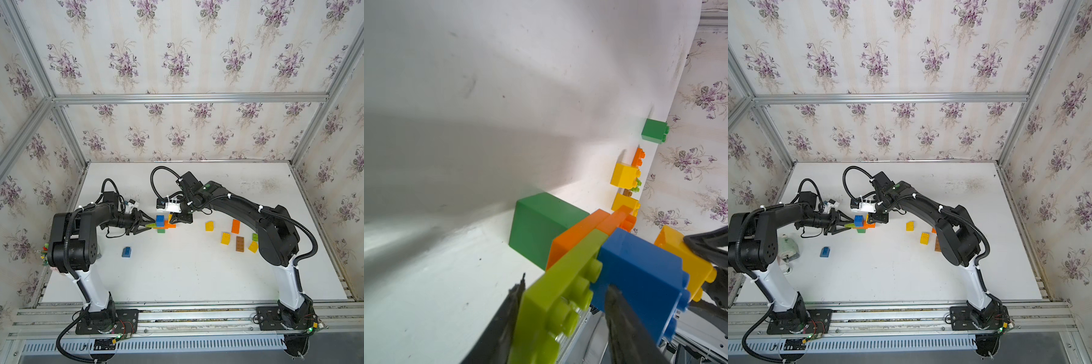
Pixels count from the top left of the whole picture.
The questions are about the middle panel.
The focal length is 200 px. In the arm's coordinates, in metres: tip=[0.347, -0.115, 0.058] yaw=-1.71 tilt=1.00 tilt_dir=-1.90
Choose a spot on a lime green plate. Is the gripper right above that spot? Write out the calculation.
Lime green plate: pixel (563, 292)
Where the gripper would land: (490, 240)
Gap right in the image ≈ -0.011 m, after correcting for the viewing angle (in raw pixels, the point is right of the landing spot)
Gap up in the image ≈ 0.026 m, after correcting for the viewing angle (in raw pixels, the point is below the landing spot)
Image right, in the arm's axes = (cos(yaw), sin(yaw)) = (cos(-1.71), sin(-1.71)) = (-0.139, -0.990)
Image up, in the arm's axes = (-sin(yaw), cos(yaw)) = (0.990, -0.139)
Move = gap right × image right + gap up × image up = -0.011 × (-0.139, -0.990) + 0.026 × (0.990, -0.139) = (0.027, 0.007) m
Target = tip + move = (0.347, -0.115) + (0.027, 0.007) = (0.374, -0.108) m
Distance to move = √(0.027² + 0.007²) = 0.028 m
Lined up (within 0.02 m)? 0.028 ≥ 0.02, so no
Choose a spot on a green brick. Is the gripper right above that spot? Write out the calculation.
Green brick: pixel (540, 227)
Where the gripper would land: (490, 240)
Gap right in the image ≈ 0.023 m
Gap up in the image ≈ 0.001 m
Image right, in the arm's axes = (cos(yaw), sin(yaw)) = (cos(-1.71), sin(-1.71)) = (-0.139, -0.990)
Image up, in the arm's axes = (-sin(yaw), cos(yaw)) = (0.990, -0.139)
Move = gap right × image right + gap up × image up = 0.023 × (-0.139, -0.990) + 0.001 × (0.990, -0.139) = (-0.002, -0.023) m
Target = tip + move = (0.347, -0.115) + (-0.002, -0.023) = (0.345, -0.138) m
Distance to move = √((-0.002)² + (-0.023)²) = 0.023 m
Lined up (within 0.02 m)? 0.023 ≥ 0.02, so no
